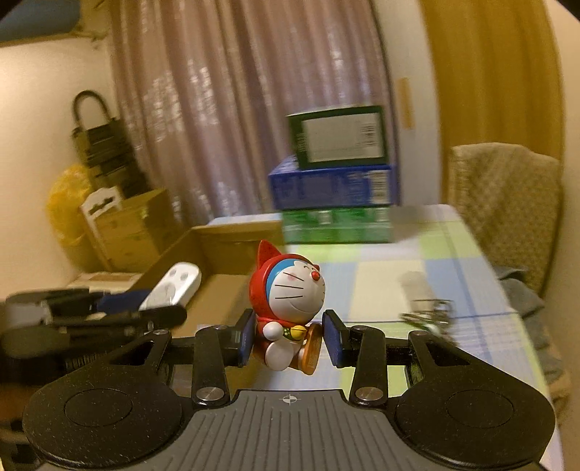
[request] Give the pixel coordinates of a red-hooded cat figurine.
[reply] (290, 301)
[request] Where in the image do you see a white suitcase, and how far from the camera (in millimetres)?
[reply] not found
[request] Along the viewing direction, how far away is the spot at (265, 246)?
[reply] 144 mm
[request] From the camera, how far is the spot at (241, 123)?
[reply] 1504 mm
